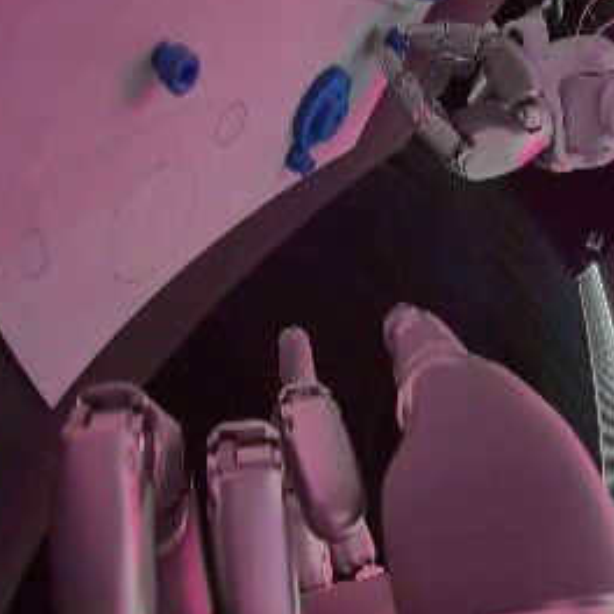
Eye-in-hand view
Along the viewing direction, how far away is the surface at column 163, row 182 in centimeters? From the look of it, the surface at column 163, row 182 is 16.4 cm from the camera.
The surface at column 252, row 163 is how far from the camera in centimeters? From the look of it, the surface at column 252, row 163 is 23.2 cm from the camera.
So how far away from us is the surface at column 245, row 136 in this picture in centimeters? The estimated depth of the surface at column 245, row 136 from the camera is 20.3 cm.
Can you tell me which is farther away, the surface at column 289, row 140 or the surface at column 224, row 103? Of the surface at column 289, row 140 and the surface at column 224, row 103, the more distant from the viewpoint is the surface at column 289, row 140.
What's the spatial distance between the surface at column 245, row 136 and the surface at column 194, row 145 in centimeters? The Euclidean distance from the surface at column 245, row 136 to the surface at column 194, row 145 measures 4.5 cm.
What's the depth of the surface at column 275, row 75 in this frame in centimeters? The distance between the camera and the surface at column 275, row 75 comes out to 18.5 cm.
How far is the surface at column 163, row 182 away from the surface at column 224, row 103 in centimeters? A straight line from the surface at column 163, row 182 to the surface at column 224, row 103 would be 4.6 cm long.
